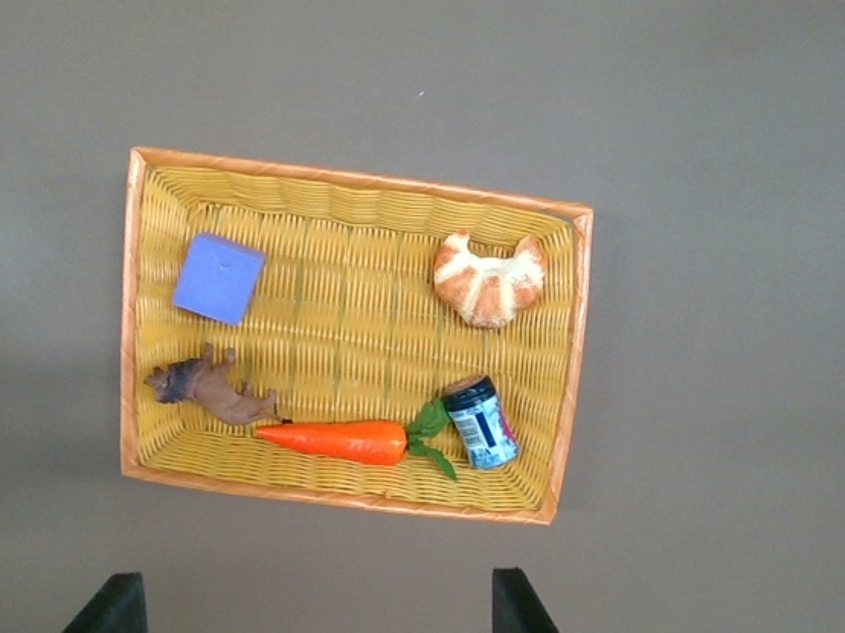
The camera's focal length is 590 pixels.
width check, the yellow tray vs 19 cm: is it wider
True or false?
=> true
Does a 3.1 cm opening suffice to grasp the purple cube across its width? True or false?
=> false
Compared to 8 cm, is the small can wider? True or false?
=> false
